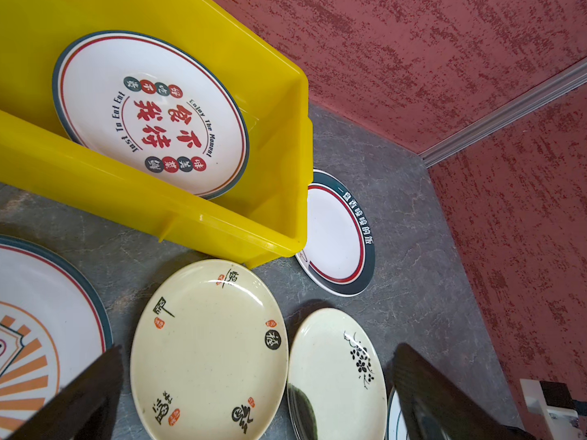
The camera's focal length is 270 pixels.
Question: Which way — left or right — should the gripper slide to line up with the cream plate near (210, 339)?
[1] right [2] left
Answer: 2

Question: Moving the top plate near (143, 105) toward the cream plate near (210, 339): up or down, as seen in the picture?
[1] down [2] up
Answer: 1

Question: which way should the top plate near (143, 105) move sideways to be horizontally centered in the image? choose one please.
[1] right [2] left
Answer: 1

